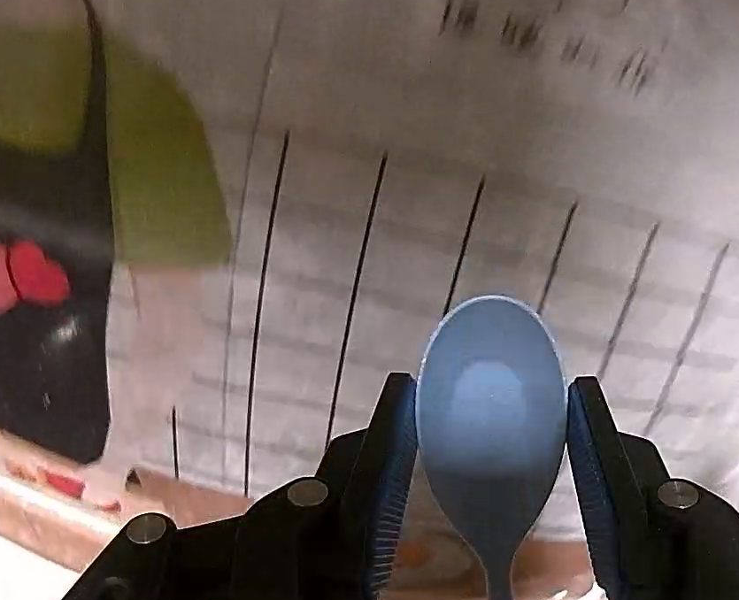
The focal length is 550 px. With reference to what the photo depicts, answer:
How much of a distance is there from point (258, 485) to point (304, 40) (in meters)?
0.22

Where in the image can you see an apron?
[19,216]

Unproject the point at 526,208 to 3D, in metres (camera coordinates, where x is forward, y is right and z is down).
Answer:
(0.216, 0.064, -0.038)

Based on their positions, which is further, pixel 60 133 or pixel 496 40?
pixel 60 133

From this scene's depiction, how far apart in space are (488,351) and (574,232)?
0.13 meters

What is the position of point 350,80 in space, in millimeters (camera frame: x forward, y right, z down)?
(202, -10, -85)

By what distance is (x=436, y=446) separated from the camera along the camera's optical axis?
0.11 m

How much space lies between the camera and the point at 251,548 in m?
0.07

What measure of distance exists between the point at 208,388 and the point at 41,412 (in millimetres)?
123

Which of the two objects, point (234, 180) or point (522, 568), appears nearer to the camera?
point (234, 180)

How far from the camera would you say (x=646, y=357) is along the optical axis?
239 millimetres

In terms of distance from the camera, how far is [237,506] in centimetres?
28.7

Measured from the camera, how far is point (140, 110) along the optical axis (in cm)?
21.2

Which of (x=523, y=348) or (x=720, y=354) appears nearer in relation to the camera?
(x=523, y=348)

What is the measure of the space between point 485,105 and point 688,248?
0.378ft

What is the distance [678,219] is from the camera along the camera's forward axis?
21.2 cm

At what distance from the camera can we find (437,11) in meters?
0.19

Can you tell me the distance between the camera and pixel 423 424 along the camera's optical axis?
0.11 m
